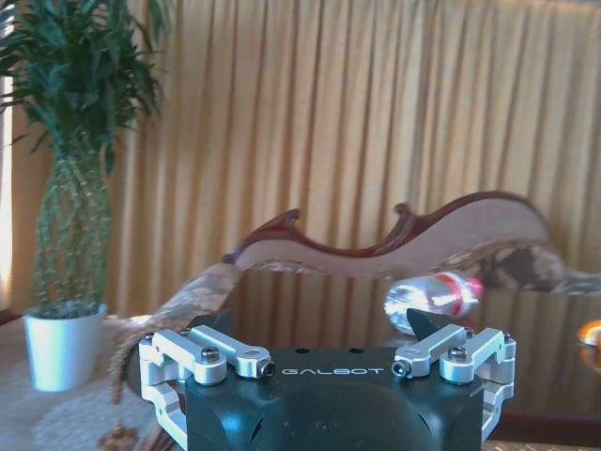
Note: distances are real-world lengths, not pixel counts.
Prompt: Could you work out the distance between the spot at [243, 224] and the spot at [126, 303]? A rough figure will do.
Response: 90 cm.

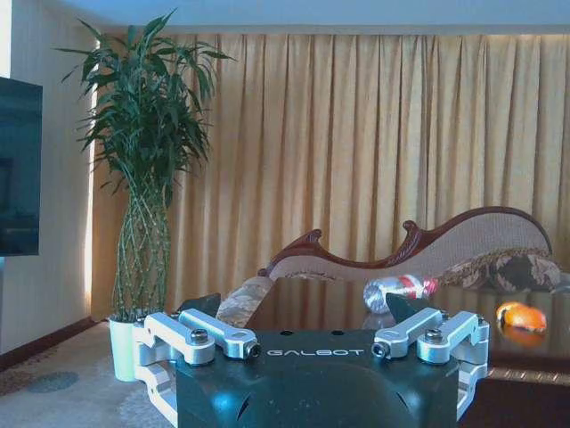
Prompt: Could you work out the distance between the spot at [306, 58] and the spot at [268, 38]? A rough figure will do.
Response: 33 cm.

